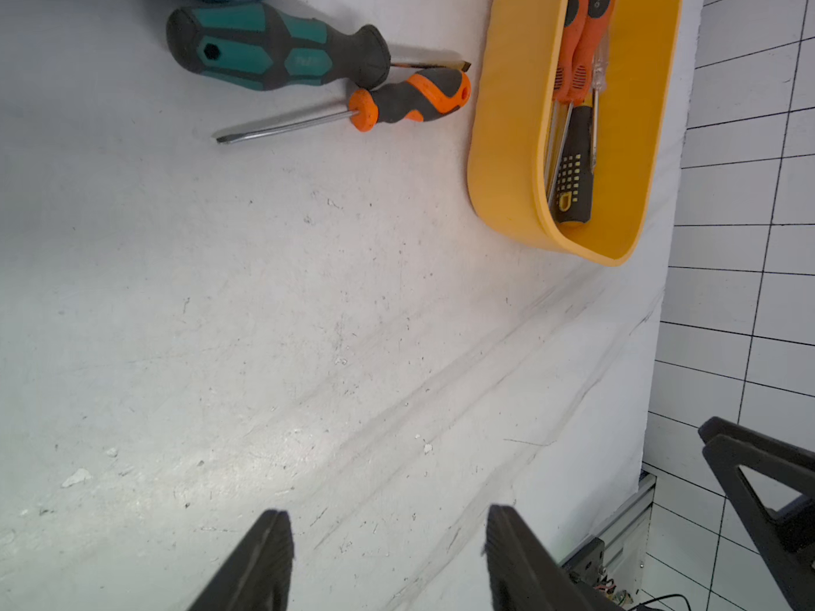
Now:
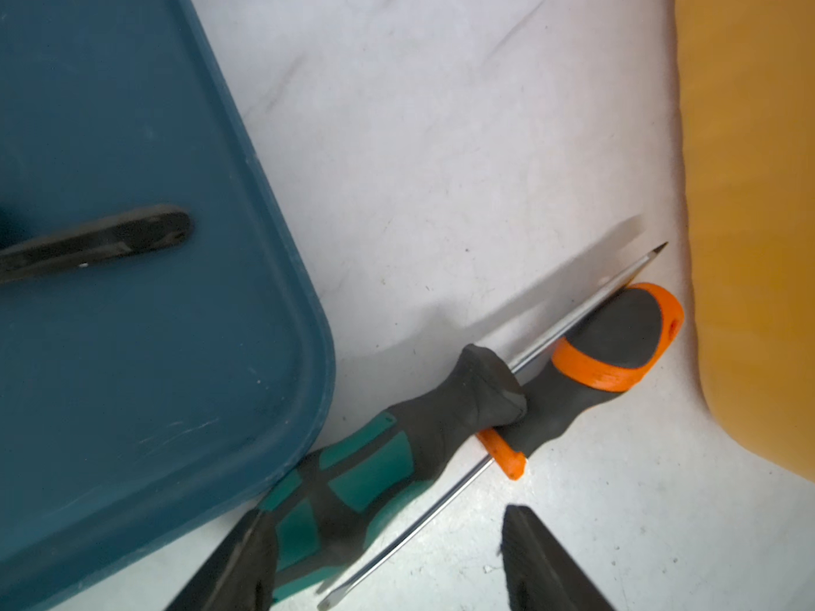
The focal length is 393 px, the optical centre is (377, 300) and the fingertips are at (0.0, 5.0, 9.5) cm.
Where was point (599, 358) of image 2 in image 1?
[431, 80]
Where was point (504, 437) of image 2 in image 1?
[371, 94]
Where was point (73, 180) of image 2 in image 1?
out of view
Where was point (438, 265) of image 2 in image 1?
out of view
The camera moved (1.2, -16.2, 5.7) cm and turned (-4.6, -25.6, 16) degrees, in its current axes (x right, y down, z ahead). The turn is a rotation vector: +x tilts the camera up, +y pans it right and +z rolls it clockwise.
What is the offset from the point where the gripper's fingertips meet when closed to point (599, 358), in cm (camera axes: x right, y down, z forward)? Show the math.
Same point in image 1: (431, 80)
Lens distortion: small
Without the rotation = (431, 80) rotated by (4.6, 25.6, -16) degrees = (554, -35)
Disparity in y = -35 - 358 = -393 px
Pixels from centre = -35 - 300 = -335 px
Depth = (focal length * move down - pixels from centre * move ahead) / disparity = (393 * (-16.2) - (-335) * 5.7) / (-393) = (-6366.6 - (-1909.5)) / (-393) = -4457.1 / (-393) = 11.3 cm
Right of the camera ≈ 6.4 cm
Down from the camera ≈ 1.5 cm
From the fingertips = (right, down, depth) - fingertips = (6.4, 1.5, 11.3) - (0.0, 5.0, 9.5) = (6.4, -3.5, 1.8) cm
Would the fingertips close on that exact spot? no
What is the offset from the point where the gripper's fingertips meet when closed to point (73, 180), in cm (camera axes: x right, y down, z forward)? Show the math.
Same point in image 1: out of view, so can't triangulate
Depth by eye ≈ 10.5 cm
Right of the camera ≈ -8.2 cm
Down from the camera ≈ -3.0 cm
From the fingertips = (right, down, depth) - fingertips = (-8.2, -3.0, 10.5) - (0.0, 5.0, 9.5) = (-8.2, -8.0, 1.0) cm
Would the fingertips close on that exact spot? no
